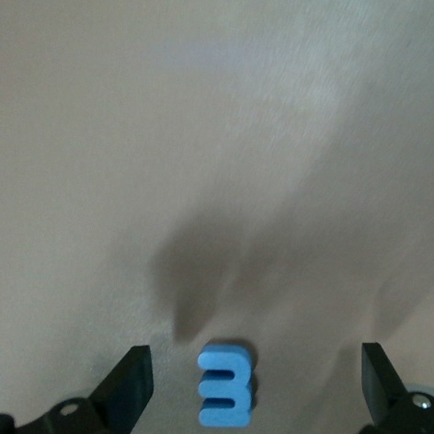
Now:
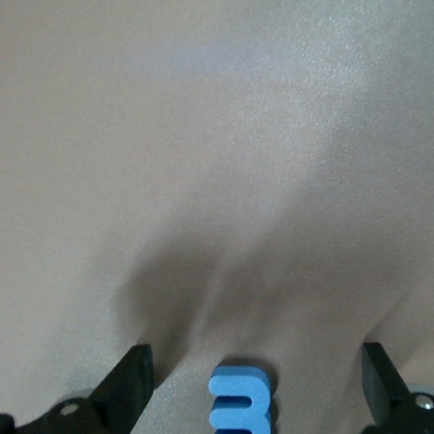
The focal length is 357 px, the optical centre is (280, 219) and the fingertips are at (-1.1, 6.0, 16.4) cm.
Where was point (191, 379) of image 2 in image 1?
[183, 355]
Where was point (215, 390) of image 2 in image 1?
[204, 364]
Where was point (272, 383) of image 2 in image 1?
[253, 360]
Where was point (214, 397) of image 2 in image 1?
[203, 371]
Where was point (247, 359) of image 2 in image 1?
[233, 340]
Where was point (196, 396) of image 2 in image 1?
[187, 370]
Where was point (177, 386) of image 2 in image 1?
[171, 362]
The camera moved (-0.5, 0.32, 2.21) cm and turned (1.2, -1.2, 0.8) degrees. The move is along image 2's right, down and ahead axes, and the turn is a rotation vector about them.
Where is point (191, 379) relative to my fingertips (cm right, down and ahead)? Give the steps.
Match in image 1: (183, 355)
Lens distortion: small
With the camera's turn undone = (183, 355) rotated by (-1.2, 1.2, -0.8) degrees = (192, 364)
Shift in y = 364 - 379 = -15 px
Pixels from centre = 364 - 219 = 145 px
Depth = (focal length × move down - pixels from centre × move ahead) / shift = (357 × 0.32 - 145 × 2.21) / (-15) = (114.24 - 320.45) / (-15) = -206.21 / (-15) = 13.7 cm
Right of the camera = (x - centre x) × depth / focal length = (191 - 280) × 13.7 / 357 = -3.4 cm
Down from the camera = (y - centre y) × depth / focal length = (379 - 219) × 13.7 / 357 = 6.1 cm
Offset = (right, down, depth) - fingertips = (-3.4, 6.1, 13.7) - (-1.1, 6.0, 16.4) = (-2.3, 0.1, -2.7) cm
Between the fingers? maybe
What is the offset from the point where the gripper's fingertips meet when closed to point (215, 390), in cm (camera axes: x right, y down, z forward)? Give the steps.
Match in image 1: (204, 364)
Lens distortion: small
With the camera's turn undone = (204, 364) rotated by (-1.2, 1.2, -0.8) degrees = (213, 373)
Shift in y = 373 - 390 = -17 px
Pixels from centre = 373 - 219 = 154 px
Depth = (focal length × move down - pixels from centre × move ahead) / shift = (357 × 0.32 - 154 × 2.21) / (-17) = (114.24 - 340.34) / (-17) = -226.1 / (-17) = 13.3 cm
Right of the camera = (x - centre x) × depth / focal length = (215 - 280) × 13.3 / 357 = -2.4 cm
Down from the camera = (y - centre y) × depth / focal length = (390 - 219) × 13.3 / 357 = 6.4 cm
Offset = (right, down, depth) - fingertips = (-2.4, 6.4, 13.3) - (-1.1, 6.0, 16.4) = (-1.3, 0.4, -3.1) cm
Between the fingers? maybe
